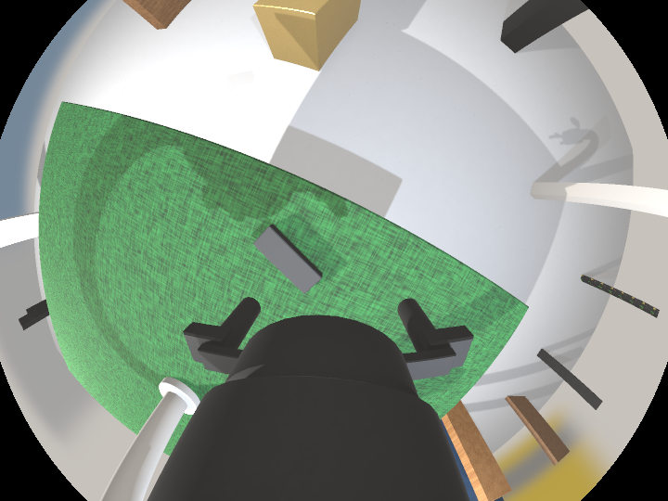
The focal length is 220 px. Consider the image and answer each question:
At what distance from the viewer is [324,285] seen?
242mm

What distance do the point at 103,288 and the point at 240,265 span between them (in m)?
0.33

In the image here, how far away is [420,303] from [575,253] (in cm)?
247.4

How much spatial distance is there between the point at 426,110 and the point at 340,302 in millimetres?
1229

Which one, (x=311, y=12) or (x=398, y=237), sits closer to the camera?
(x=398, y=237)

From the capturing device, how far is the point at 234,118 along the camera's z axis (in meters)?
0.97

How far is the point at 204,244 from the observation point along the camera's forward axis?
22.9cm

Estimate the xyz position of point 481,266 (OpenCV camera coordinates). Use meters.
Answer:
(0.945, 0.104, 1.186)

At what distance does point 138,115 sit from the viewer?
2.937 ft

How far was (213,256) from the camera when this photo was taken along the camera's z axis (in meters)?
0.23

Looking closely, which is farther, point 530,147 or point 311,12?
point 530,147

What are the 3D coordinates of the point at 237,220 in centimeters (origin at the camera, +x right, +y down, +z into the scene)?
(-10.7, -3.3, 22.4)

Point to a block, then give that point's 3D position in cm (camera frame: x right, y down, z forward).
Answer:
(288, 259), at (-4.6, 0.9, 21.8)

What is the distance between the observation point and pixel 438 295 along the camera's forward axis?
250mm

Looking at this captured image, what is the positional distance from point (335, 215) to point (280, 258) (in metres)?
0.07

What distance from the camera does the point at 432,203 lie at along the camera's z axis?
3.599 feet

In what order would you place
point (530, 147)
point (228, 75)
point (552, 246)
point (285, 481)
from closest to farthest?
1. point (285, 481)
2. point (228, 75)
3. point (530, 147)
4. point (552, 246)

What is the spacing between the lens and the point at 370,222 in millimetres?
228
